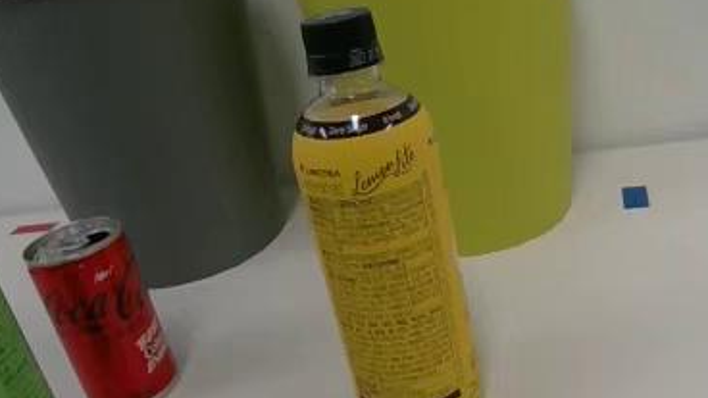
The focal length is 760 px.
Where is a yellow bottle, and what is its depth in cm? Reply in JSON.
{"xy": [387, 248], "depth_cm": 32.6}
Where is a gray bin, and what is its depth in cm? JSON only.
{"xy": [152, 106], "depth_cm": 50.7}
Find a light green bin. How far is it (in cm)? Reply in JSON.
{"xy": [460, 66], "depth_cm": 47.2}
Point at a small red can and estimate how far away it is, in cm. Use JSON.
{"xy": [99, 310], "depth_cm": 40.5}
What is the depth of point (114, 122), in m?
0.504
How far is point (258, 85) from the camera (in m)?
0.594
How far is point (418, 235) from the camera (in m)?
0.330
